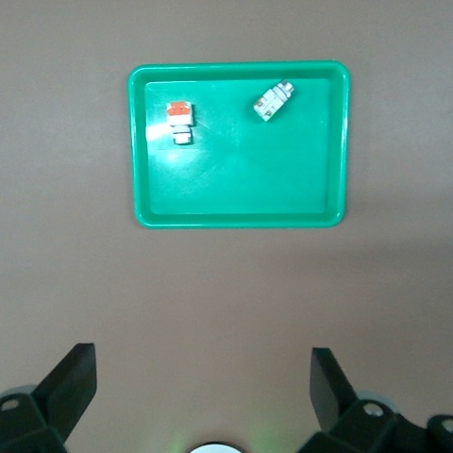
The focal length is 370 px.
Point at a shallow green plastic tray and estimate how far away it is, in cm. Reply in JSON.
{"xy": [249, 172], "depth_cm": 59.7}
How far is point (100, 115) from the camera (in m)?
0.59
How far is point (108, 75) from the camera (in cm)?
57.7
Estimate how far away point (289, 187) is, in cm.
59.9
